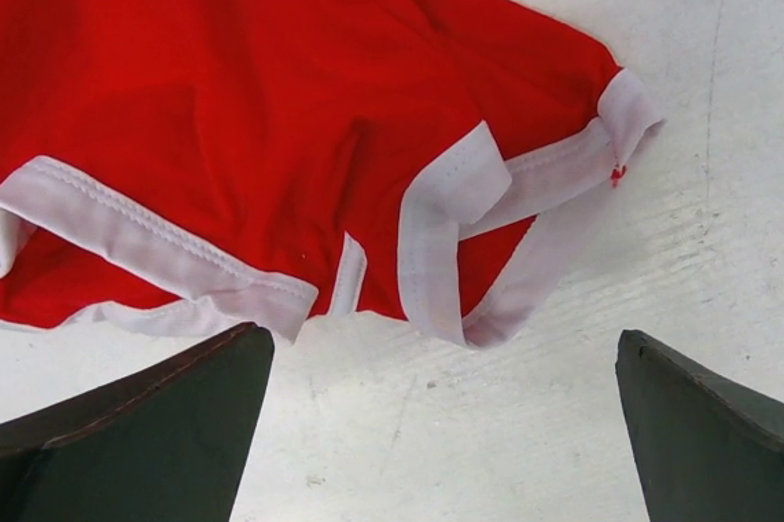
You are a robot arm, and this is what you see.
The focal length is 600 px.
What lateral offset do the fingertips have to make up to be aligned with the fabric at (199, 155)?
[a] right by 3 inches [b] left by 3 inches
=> b
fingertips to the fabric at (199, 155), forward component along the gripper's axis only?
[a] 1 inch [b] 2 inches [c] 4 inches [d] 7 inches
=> b
